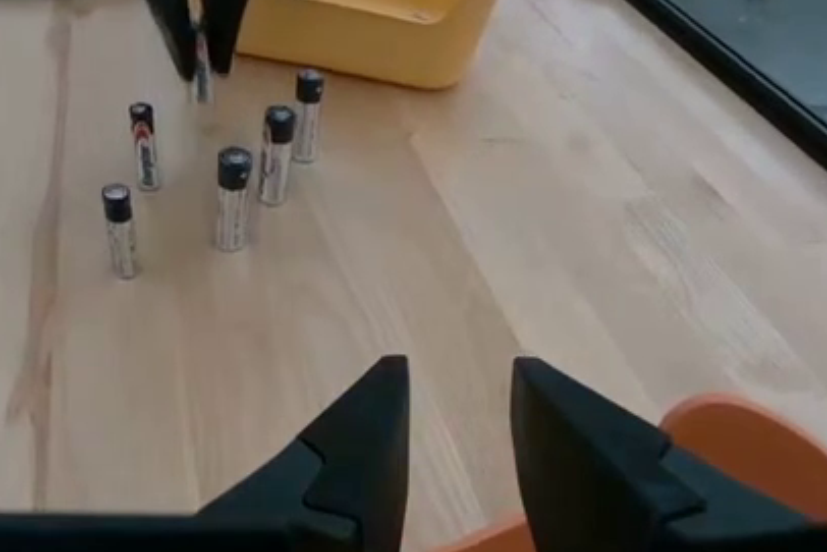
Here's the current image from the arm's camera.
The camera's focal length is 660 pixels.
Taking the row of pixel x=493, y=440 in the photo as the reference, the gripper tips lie above it.
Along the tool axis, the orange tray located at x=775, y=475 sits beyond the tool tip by 5.2 centimetres.
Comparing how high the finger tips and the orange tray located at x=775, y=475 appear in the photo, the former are higher.
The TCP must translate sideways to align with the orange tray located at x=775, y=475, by 9.1 centimetres to the right.
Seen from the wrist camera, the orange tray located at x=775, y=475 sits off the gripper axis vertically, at 6.2 centimetres down.
